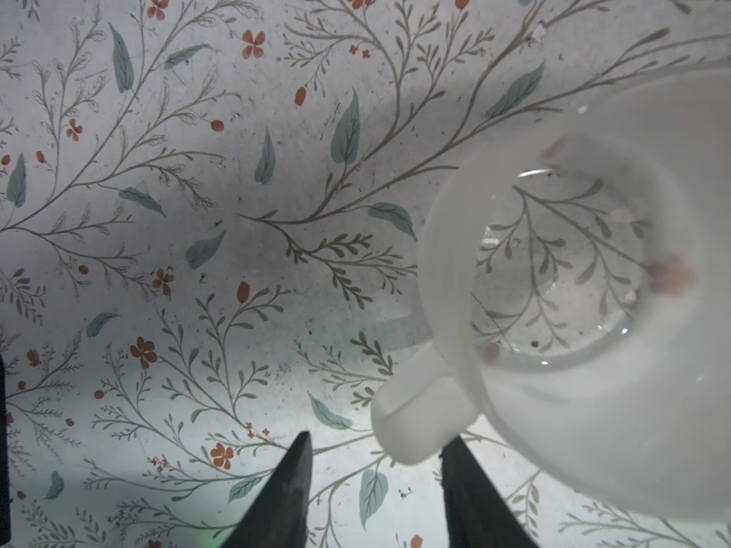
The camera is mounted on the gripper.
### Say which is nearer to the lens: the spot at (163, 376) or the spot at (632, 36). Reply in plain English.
Closer: the spot at (632, 36)

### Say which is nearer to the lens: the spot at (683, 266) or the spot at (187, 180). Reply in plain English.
Closer: the spot at (683, 266)

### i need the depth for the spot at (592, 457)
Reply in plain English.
I'd estimate 13.5 cm.

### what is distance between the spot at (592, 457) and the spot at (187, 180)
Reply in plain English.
Roughly 24.2 cm.

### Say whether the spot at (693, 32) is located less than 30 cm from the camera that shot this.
yep

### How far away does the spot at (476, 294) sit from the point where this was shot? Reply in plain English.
Maybe 14.2 cm.

